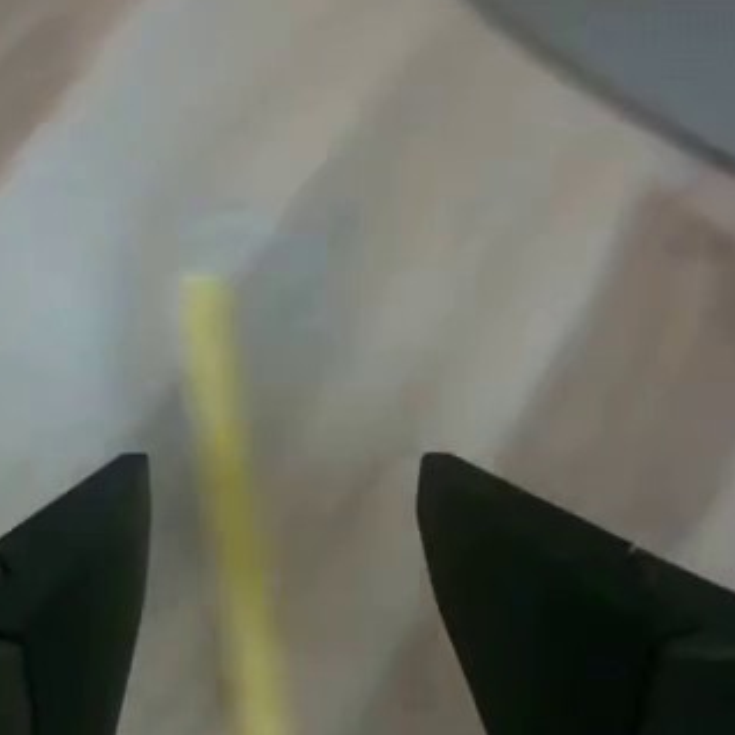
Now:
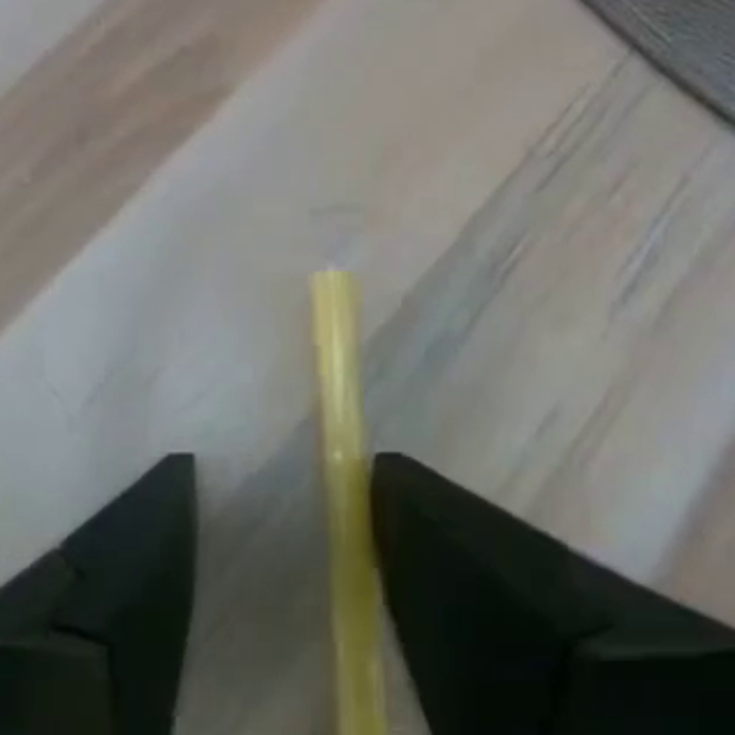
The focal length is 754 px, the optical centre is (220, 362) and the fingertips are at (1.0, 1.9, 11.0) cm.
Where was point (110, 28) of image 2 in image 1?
out of view
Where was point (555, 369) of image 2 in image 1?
[397, 314]
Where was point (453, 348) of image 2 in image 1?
[303, 306]
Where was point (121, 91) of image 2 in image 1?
out of view
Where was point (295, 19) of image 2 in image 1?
[129, 2]
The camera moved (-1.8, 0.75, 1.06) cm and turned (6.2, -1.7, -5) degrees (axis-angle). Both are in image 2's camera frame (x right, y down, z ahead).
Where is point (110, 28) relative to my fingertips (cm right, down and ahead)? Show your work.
Match in image 1: out of view, so can't triangulate
Depth: about 12.5 cm
Right of the camera = (x - centre x) * depth / focal length = (110 - 220) * 12.5 / 754 = -1.8 cm
Down from the camera = (y - centre y) * depth / focal length = (28 - 362) * 12.5 / 754 = -5.5 cm
From the fingertips = (right, down, depth) - fingertips = (-1.8, -5.5, 12.5) - (1.0, 1.9, 11.0) = (-2.8, -7.4, 1.5) cm
Is that point where the fingertips would close? no
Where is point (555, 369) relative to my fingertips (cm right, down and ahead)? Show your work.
Match in image 1: (397, 314)
Lens distortion: small
Without the rotation = (397, 314) rotated by (-6.2, 1.7, 5) degrees = (421, 412)
Shift in x = 421 - 555 = -134 px
Pixels from centre = 421 - 220 = 201 px
Depth = (focal length * move right - pixels from centre * move ahead) / shift = (754 * (-1.8) - 201 * 1.06) / (-134) = (-1357.2 - 213.06) / (-134) = -1570.26 / (-134) = 11.7 cm
Right of the camera = (x - centre x) * depth / focal length = (555 - 220) * 11.7 / 754 = 5.2 cm
Down from the camera = (y - centre y) * depth / focal length = (369 - 362) * 11.7 / 754 = 0.1 cm
From the fingertips = (right, down, depth) - fingertips = (5.2, 0.1, 11.7) - (1.0, 1.9, 11.0) = (4.2, -1.8, 0.7) cm
Is that point where the fingertips would close? maybe
